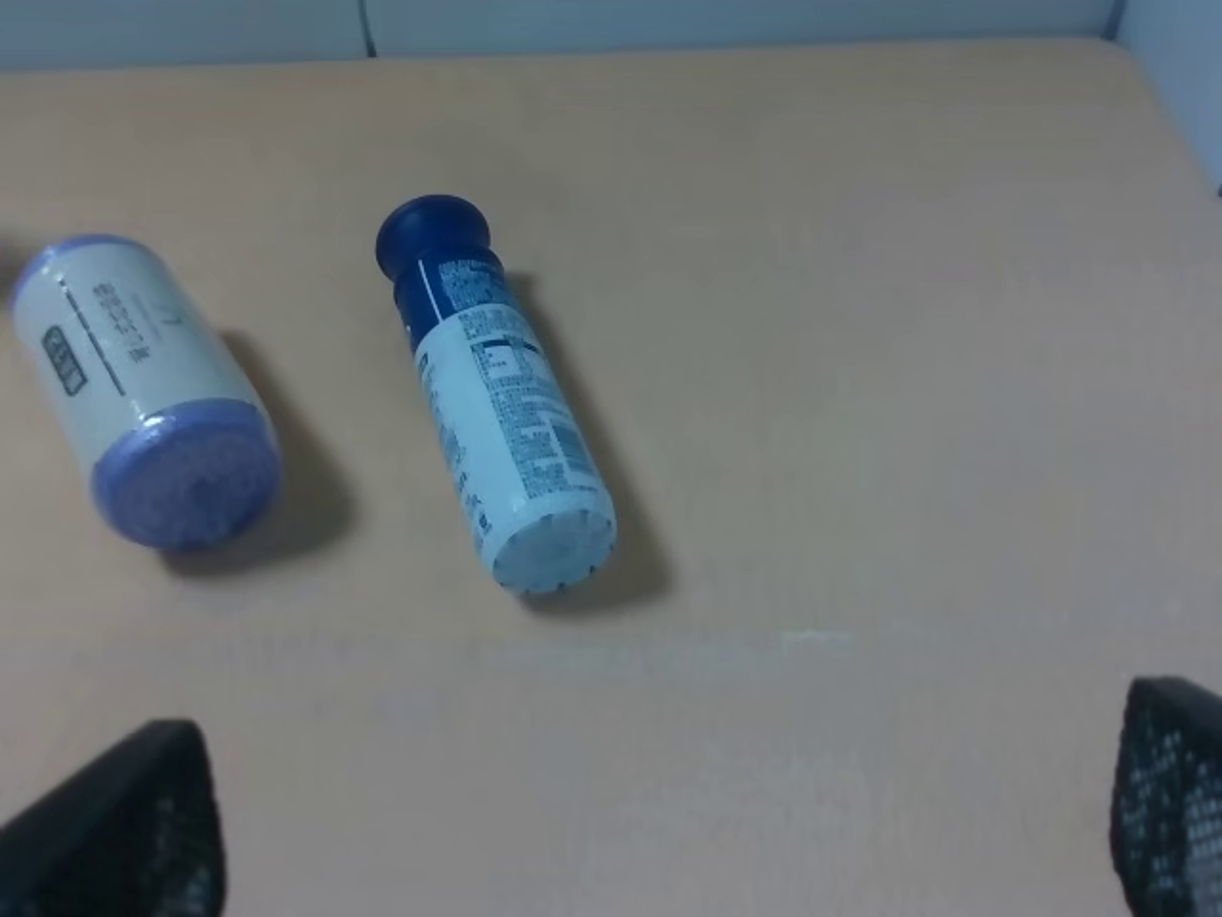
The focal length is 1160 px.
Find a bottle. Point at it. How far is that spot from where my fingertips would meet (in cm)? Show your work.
Where the fingertips would meet: pixel (638, 750), depth ≈ 12.0 cm
Bottle: pixel (531, 491), depth ≈ 39.4 cm
Ahead = object depth - fingertip depth = 39.4 - 12.0 = 27.4 cm
Right of the fingertips ≈ -3.1 cm
Down from the fingertips ≈ -1.9 cm
Total distance = sqrt(ahead^2 + right^2 + down^2) = sqrt(27.4^2 + (-3.1)^2 + (-1.9)^2) = 27.6 cm
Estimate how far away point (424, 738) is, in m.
0.394
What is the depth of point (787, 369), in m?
0.504
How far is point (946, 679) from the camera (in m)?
0.410
